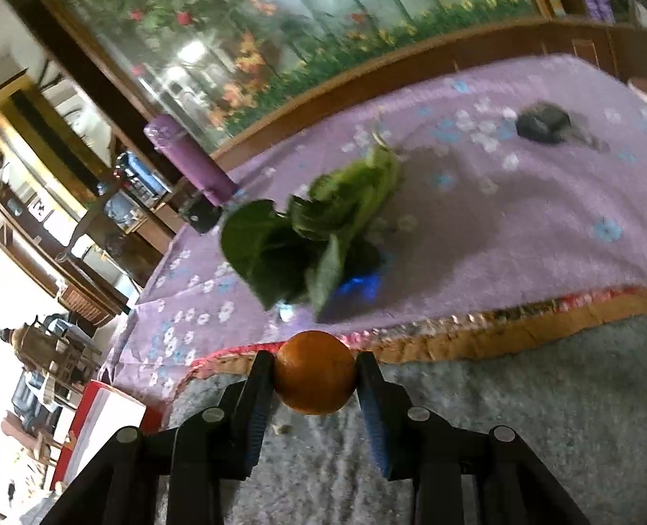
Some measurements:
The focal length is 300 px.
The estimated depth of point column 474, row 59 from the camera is 32.1 inches.
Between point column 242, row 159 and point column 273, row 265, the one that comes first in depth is point column 273, row 265.
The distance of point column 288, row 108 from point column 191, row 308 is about 41.5 inches.
